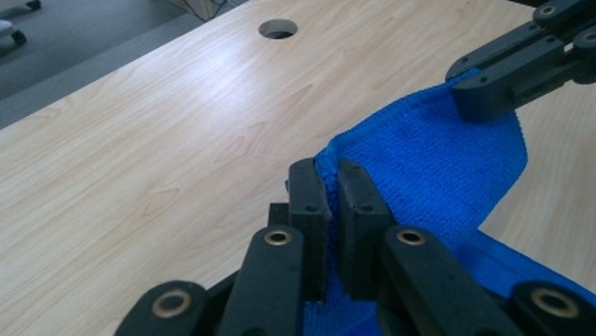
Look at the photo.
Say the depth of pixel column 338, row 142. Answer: The camera is separated from pixel column 338, row 142 by 11.7 cm.
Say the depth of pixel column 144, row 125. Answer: The camera is separated from pixel column 144, row 125 by 30.3 cm.
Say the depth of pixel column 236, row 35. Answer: The camera is separated from pixel column 236, row 35 by 40.0 cm.
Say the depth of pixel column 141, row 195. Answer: The camera is separated from pixel column 141, row 195 by 25.5 cm.
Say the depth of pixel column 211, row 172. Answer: The camera is separated from pixel column 211, row 172 by 26.8 cm.
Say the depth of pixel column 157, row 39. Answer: The camera is separated from pixel column 157, row 39 by 145.3 cm.
